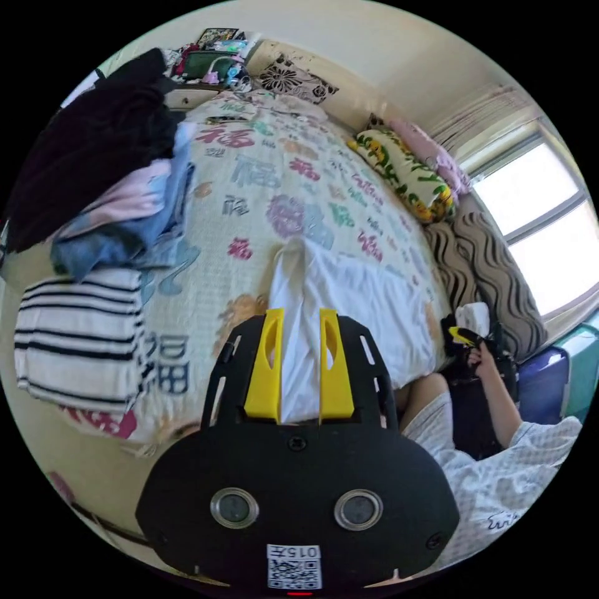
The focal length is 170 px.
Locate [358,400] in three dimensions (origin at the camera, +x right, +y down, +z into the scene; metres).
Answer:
(0.023, 0.039, 0.063)

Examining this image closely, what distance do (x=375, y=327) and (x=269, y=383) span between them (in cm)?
32.6

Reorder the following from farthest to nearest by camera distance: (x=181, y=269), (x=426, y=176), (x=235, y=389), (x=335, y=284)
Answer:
(x=426, y=176), (x=335, y=284), (x=181, y=269), (x=235, y=389)

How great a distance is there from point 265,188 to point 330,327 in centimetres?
35.0

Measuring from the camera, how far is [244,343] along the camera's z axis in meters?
0.09

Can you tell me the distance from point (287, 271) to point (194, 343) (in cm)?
17.2

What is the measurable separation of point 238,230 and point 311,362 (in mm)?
237

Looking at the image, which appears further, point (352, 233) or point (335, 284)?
point (352, 233)

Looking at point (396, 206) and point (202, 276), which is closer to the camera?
point (202, 276)

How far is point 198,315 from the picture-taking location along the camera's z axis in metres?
0.20

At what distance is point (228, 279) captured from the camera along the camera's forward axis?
231 mm

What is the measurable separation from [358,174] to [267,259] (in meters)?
0.66

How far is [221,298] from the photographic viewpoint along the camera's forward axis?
0.22 meters

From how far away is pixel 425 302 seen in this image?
1.730 feet

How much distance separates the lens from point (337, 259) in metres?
0.35

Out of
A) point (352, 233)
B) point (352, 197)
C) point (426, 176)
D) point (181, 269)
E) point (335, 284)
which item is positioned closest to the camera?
point (181, 269)

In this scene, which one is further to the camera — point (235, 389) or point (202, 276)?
point (202, 276)

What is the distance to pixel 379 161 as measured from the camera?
0.76 m

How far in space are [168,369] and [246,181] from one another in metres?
0.36

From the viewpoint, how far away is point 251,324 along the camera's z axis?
4.01 inches

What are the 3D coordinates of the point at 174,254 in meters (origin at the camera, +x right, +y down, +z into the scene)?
(-0.171, -0.068, 0.191)

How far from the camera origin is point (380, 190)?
667mm

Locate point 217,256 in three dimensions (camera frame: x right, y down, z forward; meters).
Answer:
(-0.123, -0.072, 0.231)
